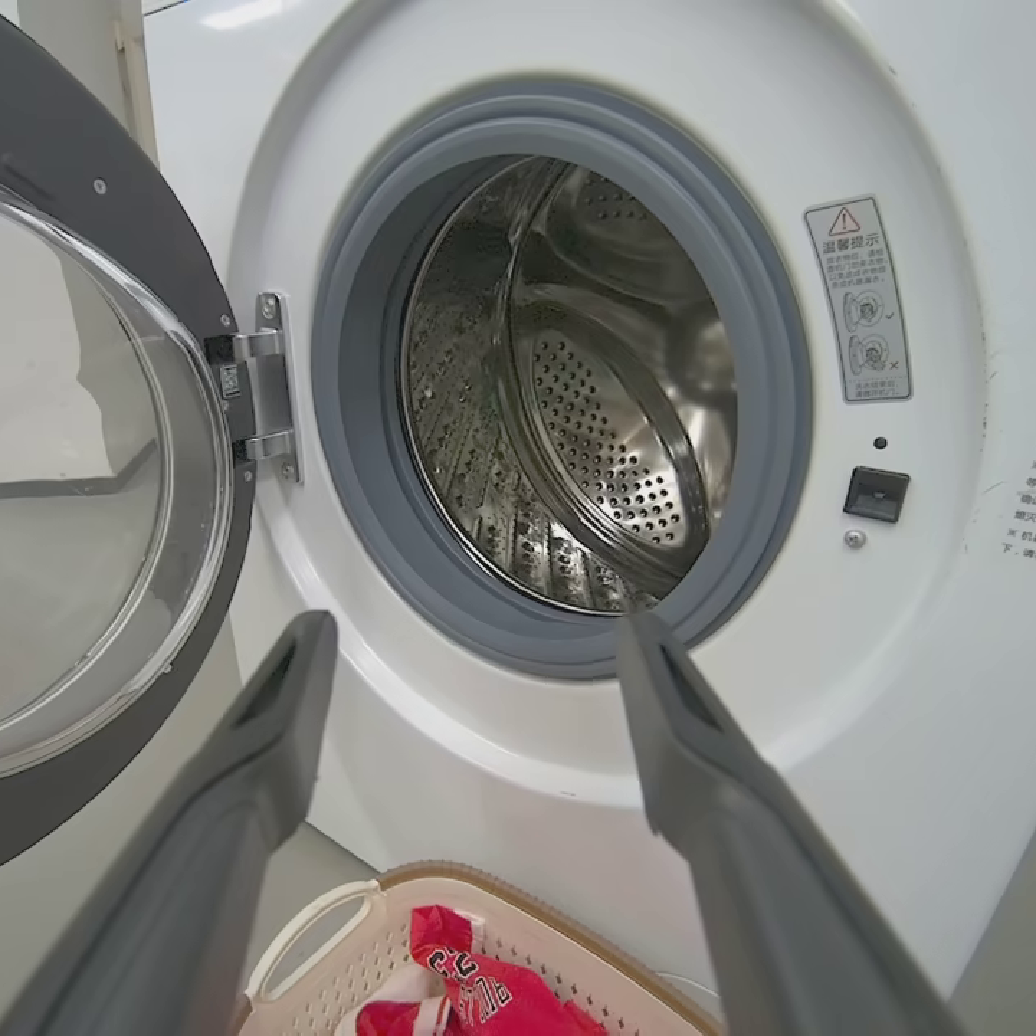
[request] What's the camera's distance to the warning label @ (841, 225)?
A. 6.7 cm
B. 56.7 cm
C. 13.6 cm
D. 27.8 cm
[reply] D
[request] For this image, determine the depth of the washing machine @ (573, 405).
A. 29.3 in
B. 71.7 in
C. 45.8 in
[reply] A
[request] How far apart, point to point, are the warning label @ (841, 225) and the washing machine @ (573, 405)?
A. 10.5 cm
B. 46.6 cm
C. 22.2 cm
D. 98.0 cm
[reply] B
